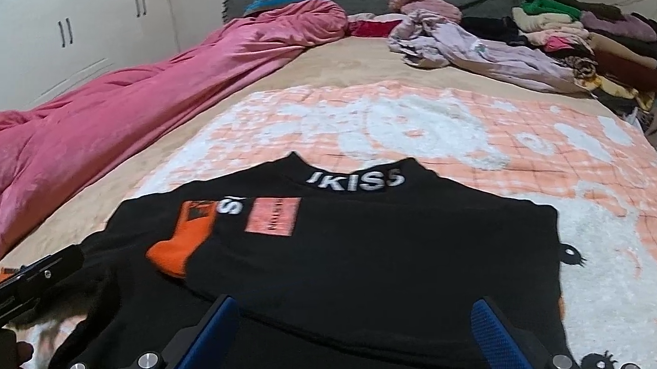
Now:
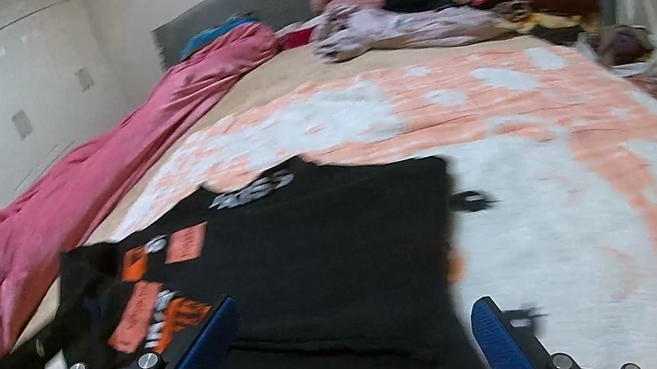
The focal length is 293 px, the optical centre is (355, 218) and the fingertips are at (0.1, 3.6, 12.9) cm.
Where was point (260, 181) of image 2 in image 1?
[374, 173]
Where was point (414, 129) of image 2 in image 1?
[516, 169]
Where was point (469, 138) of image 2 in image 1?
[563, 194]
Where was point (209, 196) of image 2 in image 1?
[306, 170]
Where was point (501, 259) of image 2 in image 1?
[590, 311]
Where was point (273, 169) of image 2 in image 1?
[390, 165]
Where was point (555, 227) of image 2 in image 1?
[625, 294]
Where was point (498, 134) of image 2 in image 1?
[586, 198]
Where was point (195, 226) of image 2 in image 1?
[286, 199]
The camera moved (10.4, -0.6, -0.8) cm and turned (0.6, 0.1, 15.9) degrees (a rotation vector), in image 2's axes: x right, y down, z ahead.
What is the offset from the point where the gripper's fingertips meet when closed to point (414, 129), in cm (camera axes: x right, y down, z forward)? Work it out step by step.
Same point in image 1: (516, 169)
Lens distortion: too large to triangulate
Depth ~ 32.2 cm
Right of the camera ~ 6.8 cm
Down from the camera ~ -10.3 cm
From the fingertips = (right, down, depth) - fingertips = (6.8, -10.3, 32.2) - (0.1, 3.6, 12.9) = (6.7, -13.9, 19.3) cm
Between the fingers? no
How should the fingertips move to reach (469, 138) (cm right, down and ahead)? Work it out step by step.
Same point in image 1: (563, 194)
Lens distortion: too large to triangulate
Depth ~ 28.3 cm
Right of the camera ~ 12.0 cm
Down from the camera ~ -8.5 cm
From the fingertips = (right, down, depth) - fingertips = (12.0, -8.5, 28.3) - (0.1, 3.6, 12.9) = (11.9, -12.1, 15.4) cm
Between the fingers? no
